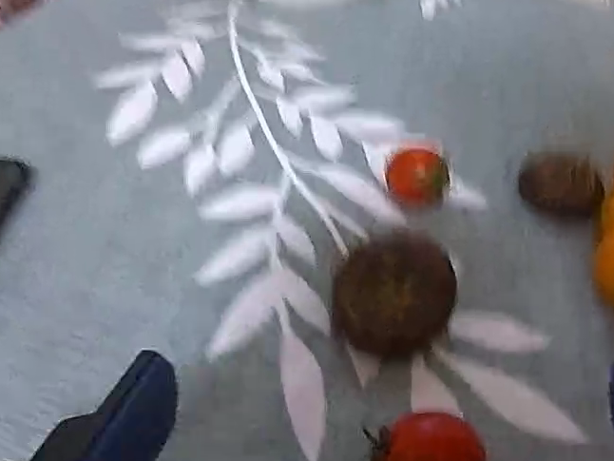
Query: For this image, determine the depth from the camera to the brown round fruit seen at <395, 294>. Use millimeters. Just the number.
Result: 184
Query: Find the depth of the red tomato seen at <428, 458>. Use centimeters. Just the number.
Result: 13.9
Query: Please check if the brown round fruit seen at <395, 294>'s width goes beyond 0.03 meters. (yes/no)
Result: Yes
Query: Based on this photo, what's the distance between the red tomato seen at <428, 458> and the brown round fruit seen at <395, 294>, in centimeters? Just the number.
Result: 5.8
